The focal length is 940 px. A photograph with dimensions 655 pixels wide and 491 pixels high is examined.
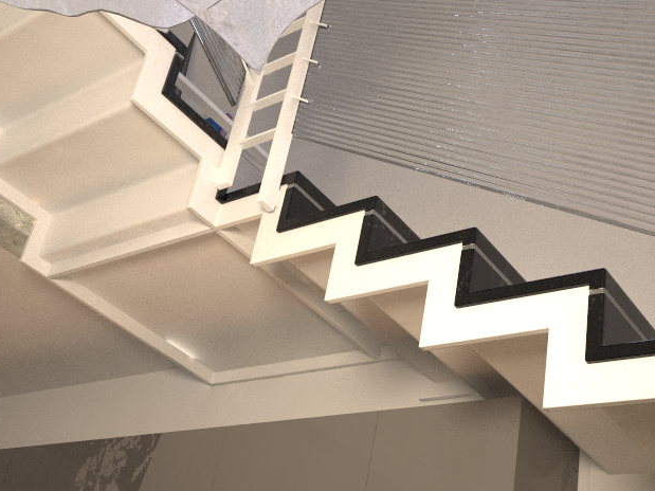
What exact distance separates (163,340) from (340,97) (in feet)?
4.66

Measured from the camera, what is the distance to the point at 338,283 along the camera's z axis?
2.28 meters

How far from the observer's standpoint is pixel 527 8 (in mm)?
2314

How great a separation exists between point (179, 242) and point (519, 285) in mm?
1328

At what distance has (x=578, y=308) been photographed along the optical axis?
72.0 inches

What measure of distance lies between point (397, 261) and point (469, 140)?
321 mm

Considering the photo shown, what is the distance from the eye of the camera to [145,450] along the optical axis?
10.6 ft

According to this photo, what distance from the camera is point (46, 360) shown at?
4.18 meters

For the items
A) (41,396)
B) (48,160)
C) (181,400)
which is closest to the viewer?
(48,160)

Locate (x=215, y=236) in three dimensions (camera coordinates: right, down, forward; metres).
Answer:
(-0.35, -0.03, 2.87)

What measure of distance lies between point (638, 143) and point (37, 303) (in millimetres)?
2548

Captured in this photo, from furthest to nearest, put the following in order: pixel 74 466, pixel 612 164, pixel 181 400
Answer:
pixel 181 400, pixel 74 466, pixel 612 164

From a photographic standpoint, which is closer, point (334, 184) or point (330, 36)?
point (330, 36)

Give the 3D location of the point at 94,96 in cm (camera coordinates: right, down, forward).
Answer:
(-71, -46, 285)

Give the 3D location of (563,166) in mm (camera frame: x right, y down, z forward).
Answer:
(481, -160, 1973)

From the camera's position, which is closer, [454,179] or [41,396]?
[454,179]

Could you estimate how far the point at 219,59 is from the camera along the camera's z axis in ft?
9.24

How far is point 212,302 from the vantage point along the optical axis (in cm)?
325

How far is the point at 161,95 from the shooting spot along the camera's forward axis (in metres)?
2.66

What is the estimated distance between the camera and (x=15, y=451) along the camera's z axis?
373cm

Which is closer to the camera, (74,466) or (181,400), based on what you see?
(74,466)

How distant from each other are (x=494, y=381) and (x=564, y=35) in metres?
0.94

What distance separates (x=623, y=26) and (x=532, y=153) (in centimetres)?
34
